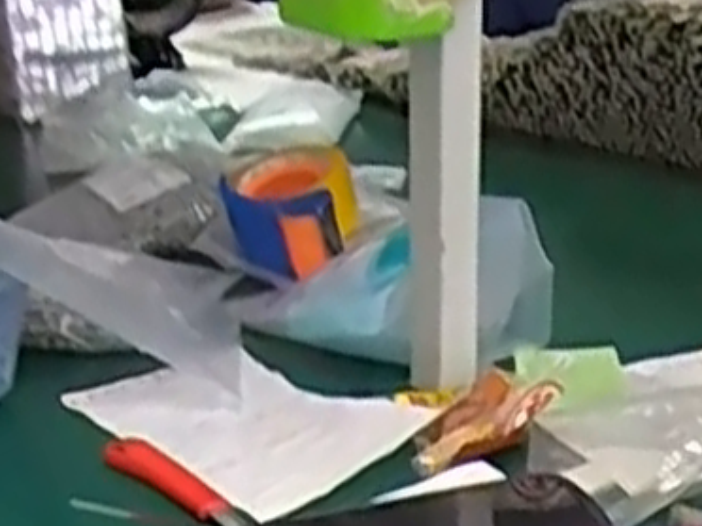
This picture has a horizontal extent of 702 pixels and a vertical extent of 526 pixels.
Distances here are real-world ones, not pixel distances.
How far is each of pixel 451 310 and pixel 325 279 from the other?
4.31 inches

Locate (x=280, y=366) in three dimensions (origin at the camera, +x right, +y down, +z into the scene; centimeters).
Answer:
(-4.8, 7.0, 91.6)

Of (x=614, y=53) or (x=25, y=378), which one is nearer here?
(x=25, y=378)

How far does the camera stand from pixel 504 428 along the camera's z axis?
2.478ft

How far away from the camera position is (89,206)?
1245 mm

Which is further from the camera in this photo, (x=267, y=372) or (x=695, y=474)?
(x=267, y=372)

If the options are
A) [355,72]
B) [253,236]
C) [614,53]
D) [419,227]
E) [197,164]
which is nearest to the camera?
[419,227]

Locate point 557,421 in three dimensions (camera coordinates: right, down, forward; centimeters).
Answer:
(12.1, 9.3, 79.9)

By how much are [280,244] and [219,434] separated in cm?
25.8

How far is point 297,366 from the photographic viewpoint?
93.0 cm

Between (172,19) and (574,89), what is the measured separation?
985 mm

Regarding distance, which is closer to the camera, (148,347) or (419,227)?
(419,227)

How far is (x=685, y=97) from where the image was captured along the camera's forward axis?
4.608ft

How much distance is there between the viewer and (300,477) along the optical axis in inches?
30.08

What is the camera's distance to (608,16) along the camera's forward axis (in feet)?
4.789

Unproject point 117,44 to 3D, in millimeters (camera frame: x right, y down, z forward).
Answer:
(-325, -305, 1903)

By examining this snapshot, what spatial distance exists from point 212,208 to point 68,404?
1.373 ft

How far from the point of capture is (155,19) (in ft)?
7.398

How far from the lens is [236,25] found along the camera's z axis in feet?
7.915

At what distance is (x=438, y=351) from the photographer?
2.857ft

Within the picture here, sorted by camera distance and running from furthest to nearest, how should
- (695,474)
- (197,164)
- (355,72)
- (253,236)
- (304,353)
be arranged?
(355,72) → (197,164) → (253,236) → (304,353) → (695,474)

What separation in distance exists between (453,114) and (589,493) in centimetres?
23.7

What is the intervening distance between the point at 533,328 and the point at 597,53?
64.1 centimetres
